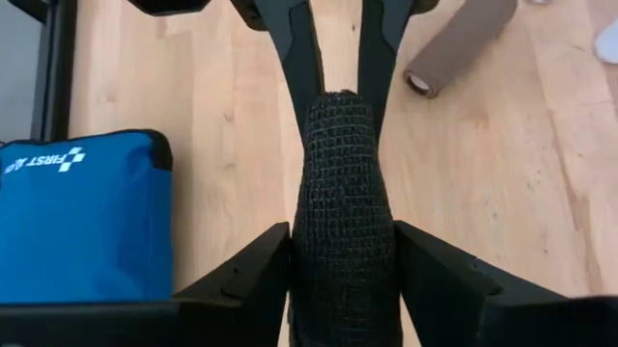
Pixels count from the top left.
Query: Which is more close to camera, the surface at x=400, y=32 or the surface at x=195, y=18?
Result: The surface at x=400, y=32
Query: Which of the two, the surface at x=59, y=290 or the surface at x=545, y=77, is further from the camera?
Result: The surface at x=545, y=77
Query: Would the surface at x=433, y=287 be farther from the viewpoint than the surface at x=522, y=134? Write 1 for yes and 0 for no.
Result: 0
Query: I'd like the distance from the camera to the surface at x=351, y=134. A rough figure will do.
Result: Approximately 9 centimeters
